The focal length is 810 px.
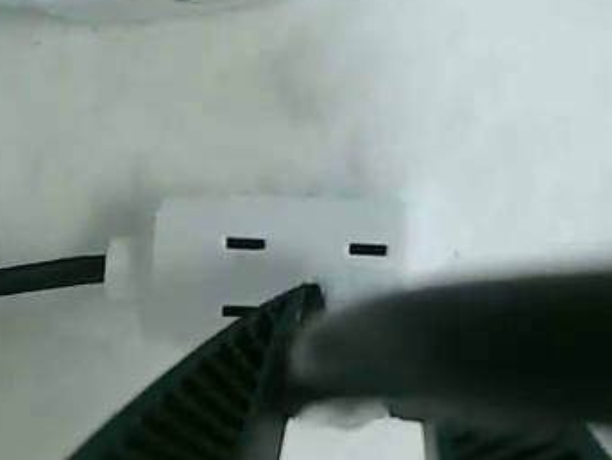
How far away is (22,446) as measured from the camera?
163 millimetres

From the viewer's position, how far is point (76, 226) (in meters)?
0.164

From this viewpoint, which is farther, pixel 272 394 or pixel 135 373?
pixel 135 373

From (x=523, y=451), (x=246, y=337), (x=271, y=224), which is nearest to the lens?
(x=523, y=451)

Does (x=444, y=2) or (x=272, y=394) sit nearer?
(x=272, y=394)

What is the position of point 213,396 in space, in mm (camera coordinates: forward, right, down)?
(108, -12, 22)

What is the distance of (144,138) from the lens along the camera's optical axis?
6.45 inches

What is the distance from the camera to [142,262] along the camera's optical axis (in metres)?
0.160

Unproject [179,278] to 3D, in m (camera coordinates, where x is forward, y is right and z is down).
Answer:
(0.155, -0.024, 0.009)

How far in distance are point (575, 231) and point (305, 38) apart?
68mm

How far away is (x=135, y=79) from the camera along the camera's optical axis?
16.3 cm

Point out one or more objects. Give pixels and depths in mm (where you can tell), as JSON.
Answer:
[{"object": "white outlet socket", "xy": [272, 262], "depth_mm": 156}, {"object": "white plug", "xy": [337, 407]}]

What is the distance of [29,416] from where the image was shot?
0.534 feet

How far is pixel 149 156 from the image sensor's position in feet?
0.537

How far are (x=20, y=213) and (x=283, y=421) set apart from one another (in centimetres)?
7.7

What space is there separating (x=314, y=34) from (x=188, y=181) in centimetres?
3.9

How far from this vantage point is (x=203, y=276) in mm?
155
